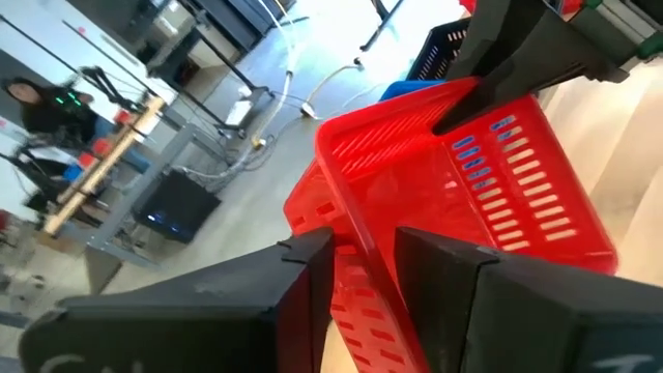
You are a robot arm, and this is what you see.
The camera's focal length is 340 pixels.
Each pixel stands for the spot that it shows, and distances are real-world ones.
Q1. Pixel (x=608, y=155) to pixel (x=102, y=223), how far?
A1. Close to 2.20 m.

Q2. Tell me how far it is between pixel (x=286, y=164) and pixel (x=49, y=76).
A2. ~2.00 m

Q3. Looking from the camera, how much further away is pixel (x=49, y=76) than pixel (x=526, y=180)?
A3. 2.28 m.

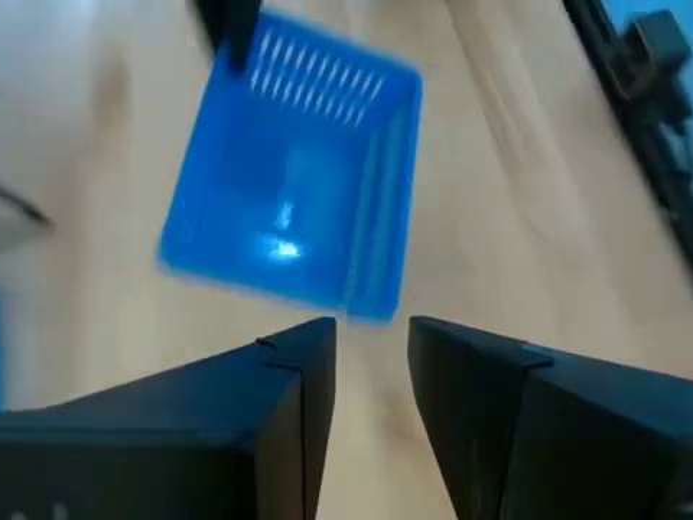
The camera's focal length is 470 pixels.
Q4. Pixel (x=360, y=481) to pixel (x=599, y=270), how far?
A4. Close to 0.24 m.

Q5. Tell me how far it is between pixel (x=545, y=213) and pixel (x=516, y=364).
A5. ~0.35 m

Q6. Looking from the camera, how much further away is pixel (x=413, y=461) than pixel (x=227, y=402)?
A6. 0.28 m.

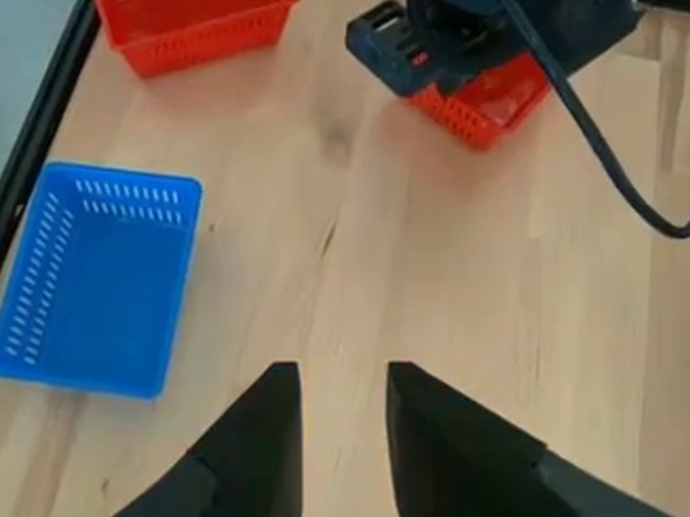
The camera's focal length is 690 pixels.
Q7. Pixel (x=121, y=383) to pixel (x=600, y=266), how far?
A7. Close to 0.36 m.

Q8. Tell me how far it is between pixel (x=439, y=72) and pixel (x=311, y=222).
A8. ~0.17 m

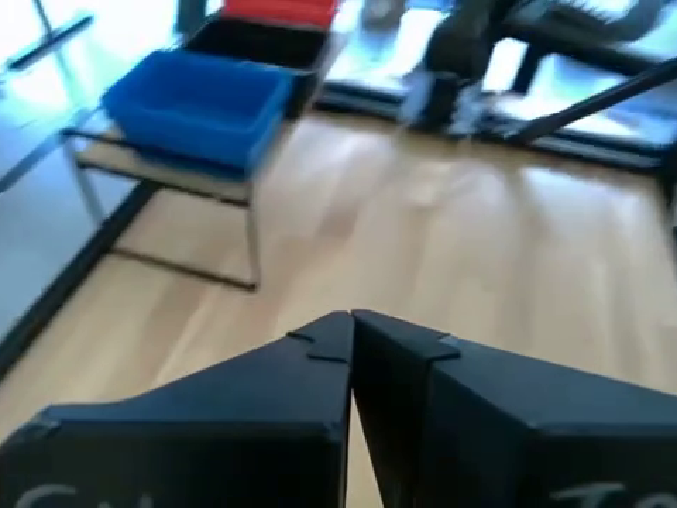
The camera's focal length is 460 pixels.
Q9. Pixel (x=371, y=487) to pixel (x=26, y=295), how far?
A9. Close to 1.43 m.

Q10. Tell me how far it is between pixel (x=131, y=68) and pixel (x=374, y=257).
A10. ~0.36 m

